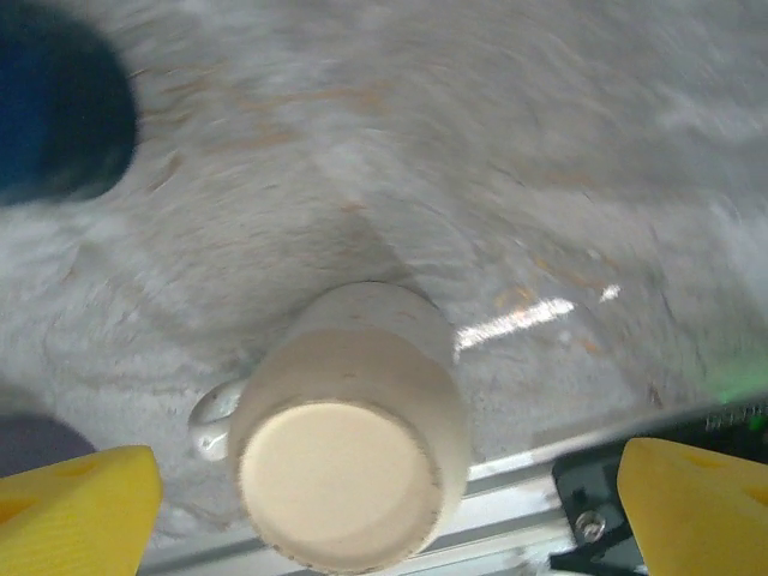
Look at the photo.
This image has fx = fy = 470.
Q1. Should the robot move its gripper left or right to get away from the small handle?
A1. right

Q2. Judging by the camera view, is the cream glazed ceramic mug farther away than 10 centimeters from the gripper's fingertips, straight-line? Return a boolean.
A2. false

Q3. Is 5 centimeters forward too short, in the sense that the gripper's fingertips would stop short of the small handle? Return a boolean.
A3. true

